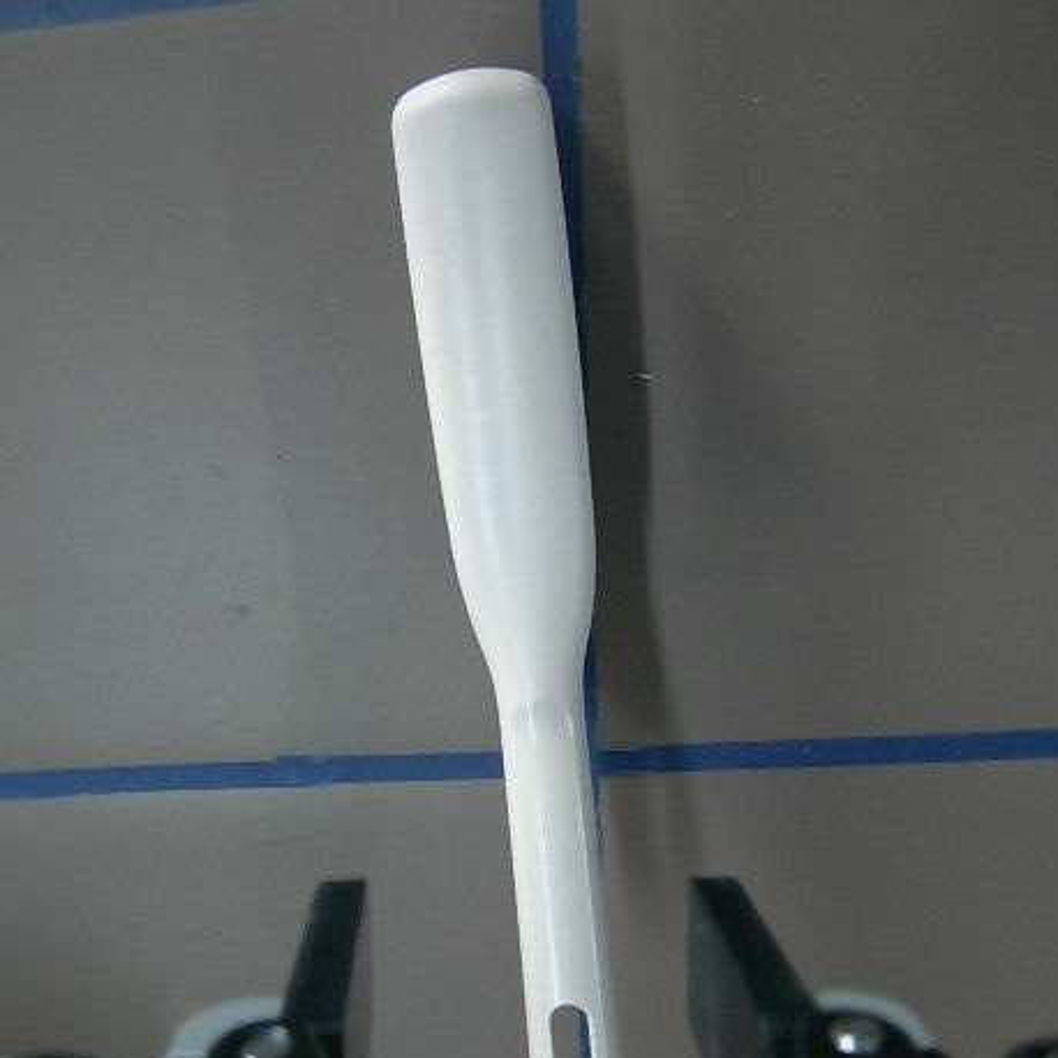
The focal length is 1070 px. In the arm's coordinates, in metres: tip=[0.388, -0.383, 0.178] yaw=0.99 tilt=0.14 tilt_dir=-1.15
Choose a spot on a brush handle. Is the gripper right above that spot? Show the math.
Brush handle: pixel (472, 132)
Where the gripper would land: (531, 680)
Offset right in the picture ~ -0.013 m
Offset up in the picture ~ 0.134 m
Picture right, in the arm's axes = (cos(yaw), sin(yaw)) = (cos(0.99), sin(0.99)) = (0.549, 0.836)
Picture up, in the arm's axes = (-sin(yaw), cos(yaw)) = (-0.836, 0.549)
Move = offset right * picture right + offset up * picture up = -0.013 * (0.549, 0.836) + 0.134 * (-0.836, 0.549) = (-0.119, 0.063) m
New position = tip + move = (0.388, -0.383) + (-0.119, 0.063) = (0.269, -0.320) m
Length of the move = sqrt((-0.119)**2 + 0.063**2) = 0.135 m
Lined up (within 0.02 m)? 0.135 >= 0.02, so no
